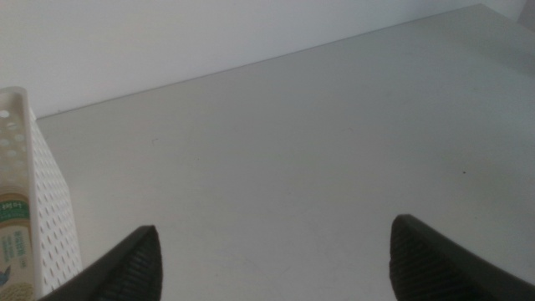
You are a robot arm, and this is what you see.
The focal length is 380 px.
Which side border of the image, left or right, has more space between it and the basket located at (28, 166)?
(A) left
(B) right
(B)
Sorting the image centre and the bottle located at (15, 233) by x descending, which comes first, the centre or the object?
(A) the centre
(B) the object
(A)
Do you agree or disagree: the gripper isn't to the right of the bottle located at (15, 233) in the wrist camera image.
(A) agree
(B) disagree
(B)
